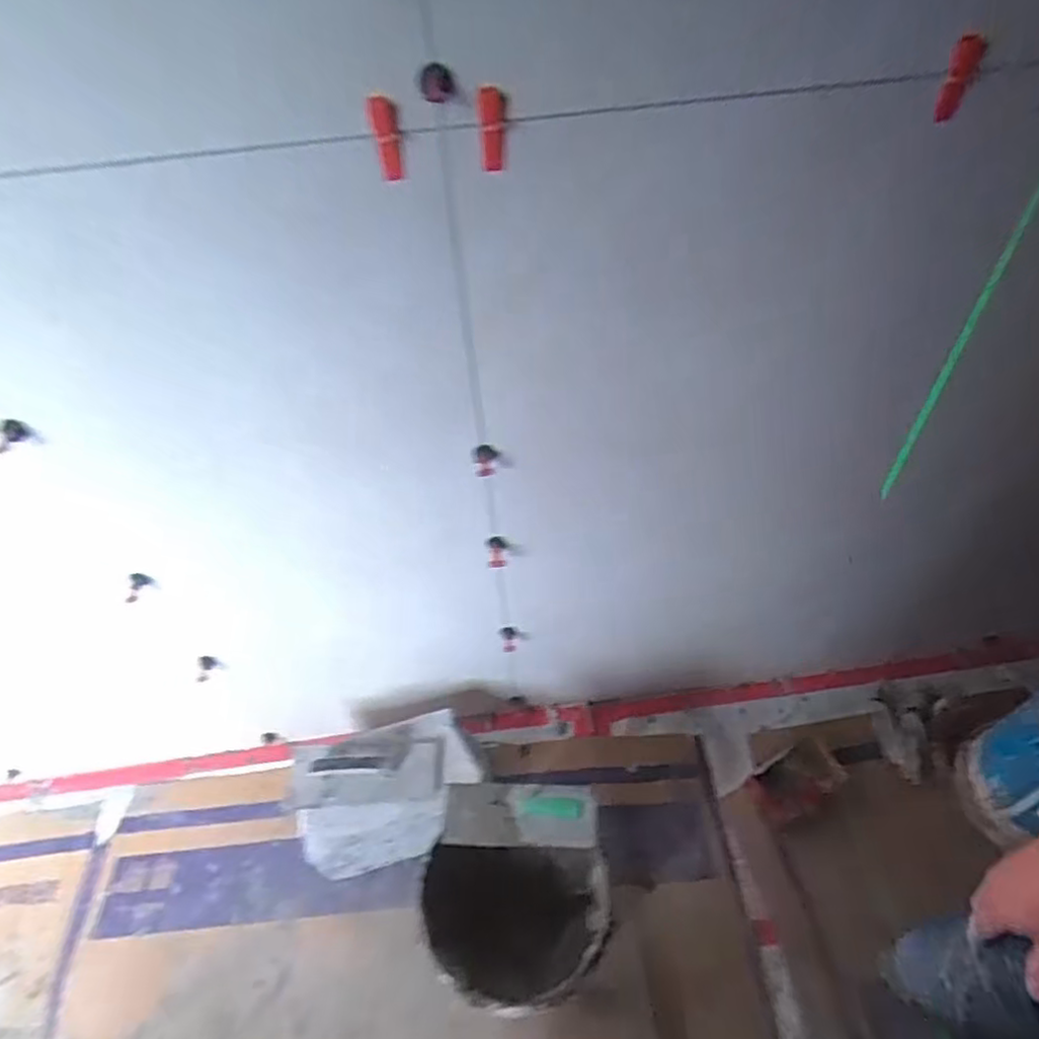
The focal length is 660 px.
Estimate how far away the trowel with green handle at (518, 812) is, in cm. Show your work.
Edges: (444, 814), (597, 817)
Physical size ≈ 24.4 cm
Apparent size = √((597 − 444)² + (817 − 814)²) = 153 px
Depth = focal length × physical size ÷ apparent size = 660 × 24.4 ÷ 153 = 105.3 cm
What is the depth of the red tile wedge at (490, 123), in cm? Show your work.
Edges: (491, 85), (491, 172)
Physical size ≈ 7.7 cm
Apparent size = 172 − 85 = 87 px
Depth = focal length × physical size ÷ apparent size = 660 × 7.7 ÷ 87 = 58.4 cm
